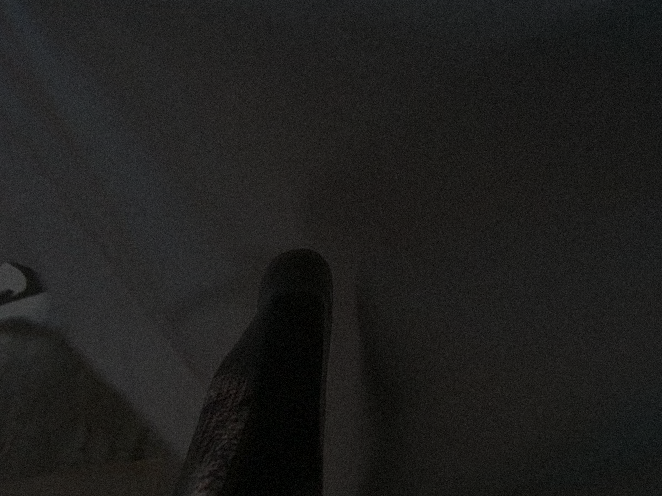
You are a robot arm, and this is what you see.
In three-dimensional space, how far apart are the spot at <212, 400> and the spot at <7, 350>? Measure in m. 1.258 metres
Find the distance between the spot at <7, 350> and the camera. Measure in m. 1.059 metres
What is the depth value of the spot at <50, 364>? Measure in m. 1.020 metres
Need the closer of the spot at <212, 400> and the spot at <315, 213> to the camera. the spot at <212, 400>
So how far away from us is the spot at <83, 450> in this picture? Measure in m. 0.856 metres
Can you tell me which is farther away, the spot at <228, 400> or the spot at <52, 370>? the spot at <52, 370>
